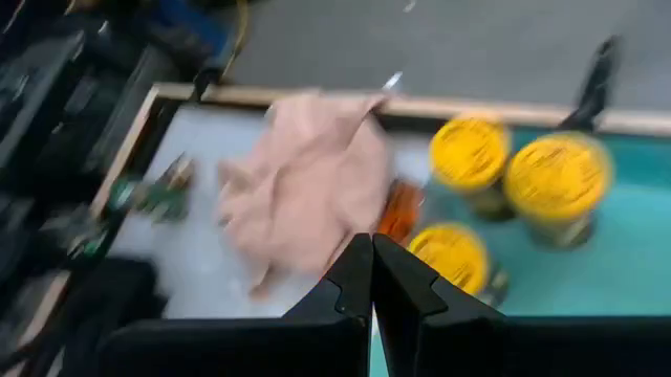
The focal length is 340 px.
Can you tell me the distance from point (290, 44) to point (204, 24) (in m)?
0.524

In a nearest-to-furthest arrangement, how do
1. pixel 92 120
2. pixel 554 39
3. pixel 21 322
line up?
pixel 21 322
pixel 92 120
pixel 554 39

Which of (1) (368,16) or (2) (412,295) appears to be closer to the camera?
(2) (412,295)

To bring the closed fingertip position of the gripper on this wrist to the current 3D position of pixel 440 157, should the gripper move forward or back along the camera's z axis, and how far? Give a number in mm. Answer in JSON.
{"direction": "forward", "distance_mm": 120}

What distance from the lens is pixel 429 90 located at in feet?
4.699

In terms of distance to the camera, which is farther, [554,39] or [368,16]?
[368,16]

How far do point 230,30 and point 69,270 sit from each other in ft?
6.621

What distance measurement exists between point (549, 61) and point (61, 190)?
1.593 metres

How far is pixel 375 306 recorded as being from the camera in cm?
9.3

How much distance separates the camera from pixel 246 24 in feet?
7.638

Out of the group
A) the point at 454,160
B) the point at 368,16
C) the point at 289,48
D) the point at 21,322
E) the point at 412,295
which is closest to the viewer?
the point at 412,295

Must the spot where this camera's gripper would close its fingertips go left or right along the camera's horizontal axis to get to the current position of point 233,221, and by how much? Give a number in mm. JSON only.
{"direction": "left", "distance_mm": 139}

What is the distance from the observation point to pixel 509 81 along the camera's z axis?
125.4 centimetres

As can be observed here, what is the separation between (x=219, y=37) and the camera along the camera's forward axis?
2.145 m

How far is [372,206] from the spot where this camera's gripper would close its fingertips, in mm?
241

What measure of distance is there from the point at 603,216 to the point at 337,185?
242mm

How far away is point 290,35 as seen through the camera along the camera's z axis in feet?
6.783

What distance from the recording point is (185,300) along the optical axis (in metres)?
0.495

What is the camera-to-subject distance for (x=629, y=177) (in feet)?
0.850

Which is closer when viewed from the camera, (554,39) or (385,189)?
(385,189)

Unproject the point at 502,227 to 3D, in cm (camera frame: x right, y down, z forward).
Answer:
(14.2, 3.3, 29.8)

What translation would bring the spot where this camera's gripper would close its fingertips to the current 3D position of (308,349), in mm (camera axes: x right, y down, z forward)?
(-14, -2, -74)

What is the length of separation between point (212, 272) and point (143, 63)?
97.4cm

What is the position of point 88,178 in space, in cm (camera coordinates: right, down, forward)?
(-72.7, -3.4, 97.4)

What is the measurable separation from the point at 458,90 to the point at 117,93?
1.195 metres

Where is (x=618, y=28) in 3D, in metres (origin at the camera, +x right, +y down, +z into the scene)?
(0.910, -0.531, 1.111)

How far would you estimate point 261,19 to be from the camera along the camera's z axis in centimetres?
226.4
